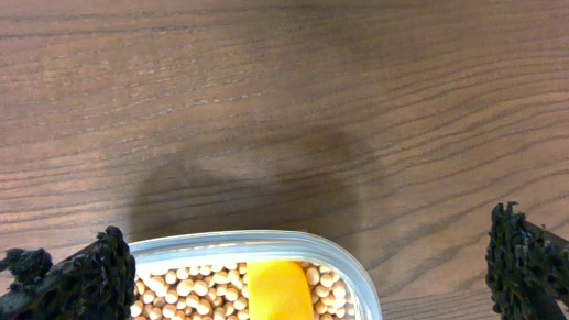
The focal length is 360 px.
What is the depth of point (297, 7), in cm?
23.0
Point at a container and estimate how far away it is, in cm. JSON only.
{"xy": [162, 254], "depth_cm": 15.9}
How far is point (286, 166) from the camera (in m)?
0.229
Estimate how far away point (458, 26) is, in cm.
23.5
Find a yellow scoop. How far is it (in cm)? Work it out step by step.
Location: (278, 293)
Edges: (249, 294), (309, 294)
Apparent size = 309 - 249 = 60 px
Physical size ~ 2.9 cm
Distance from the camera = focal length * physical size / apparent size = 360 * 2.9 / 60 = 17.4 cm
